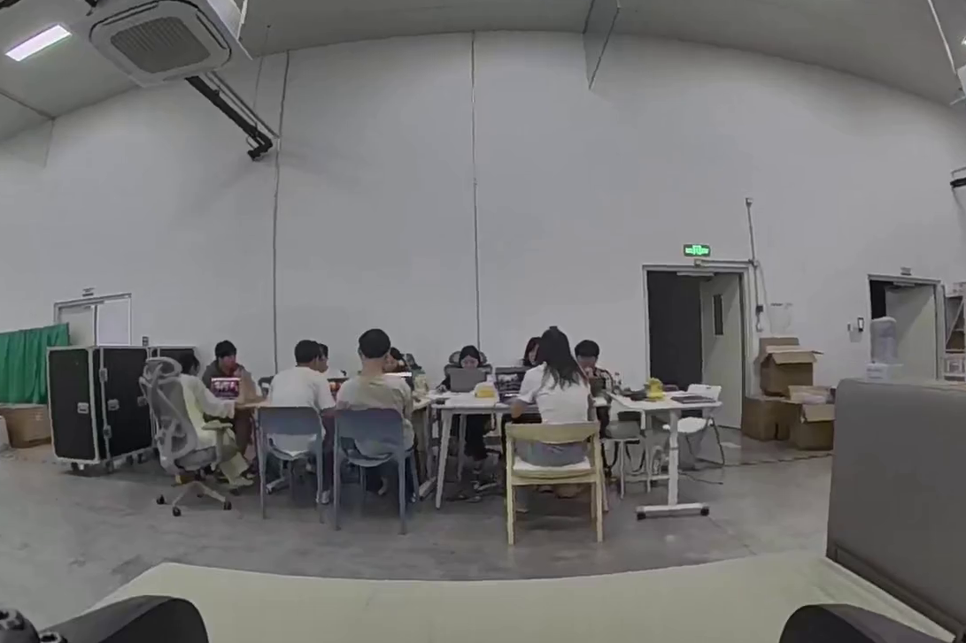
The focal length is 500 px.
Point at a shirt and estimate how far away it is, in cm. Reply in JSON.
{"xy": [559, 401], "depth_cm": 286.7}
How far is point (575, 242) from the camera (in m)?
6.056
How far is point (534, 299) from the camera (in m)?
6.051
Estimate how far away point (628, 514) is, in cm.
330.4
